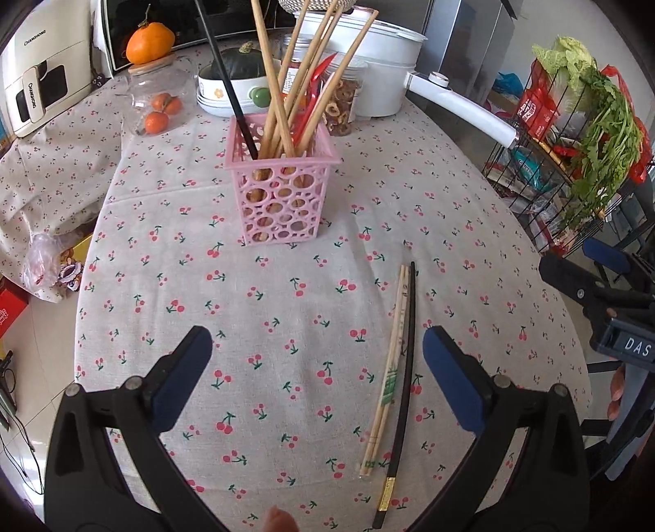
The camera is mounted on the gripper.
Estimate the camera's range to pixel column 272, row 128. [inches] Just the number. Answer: 7.2
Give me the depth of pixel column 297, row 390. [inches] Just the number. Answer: 6.6
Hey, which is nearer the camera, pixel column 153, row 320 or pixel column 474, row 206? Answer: pixel column 153, row 320
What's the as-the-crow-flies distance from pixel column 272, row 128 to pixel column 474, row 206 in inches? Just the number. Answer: 11.4
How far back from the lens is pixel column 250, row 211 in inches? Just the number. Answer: 7.6
